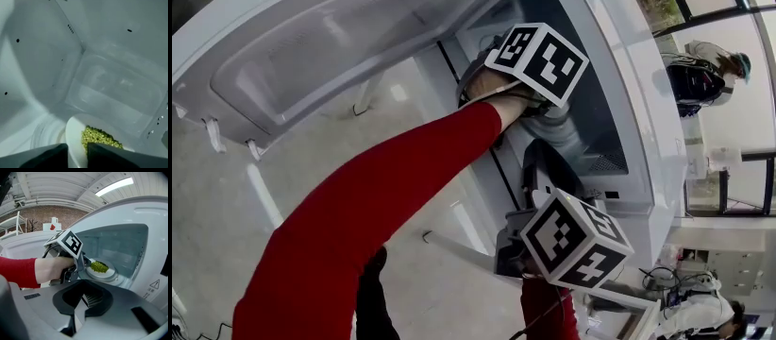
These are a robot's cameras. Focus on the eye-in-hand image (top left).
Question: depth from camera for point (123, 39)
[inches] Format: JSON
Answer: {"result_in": 5.7}

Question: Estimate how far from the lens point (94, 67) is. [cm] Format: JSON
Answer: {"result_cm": 24.9}

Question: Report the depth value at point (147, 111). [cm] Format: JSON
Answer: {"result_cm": 24.1}

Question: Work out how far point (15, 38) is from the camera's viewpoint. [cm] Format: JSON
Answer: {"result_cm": 7.5}

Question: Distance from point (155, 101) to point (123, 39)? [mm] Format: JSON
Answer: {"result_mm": 215}

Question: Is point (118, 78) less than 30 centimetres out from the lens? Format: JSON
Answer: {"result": true}

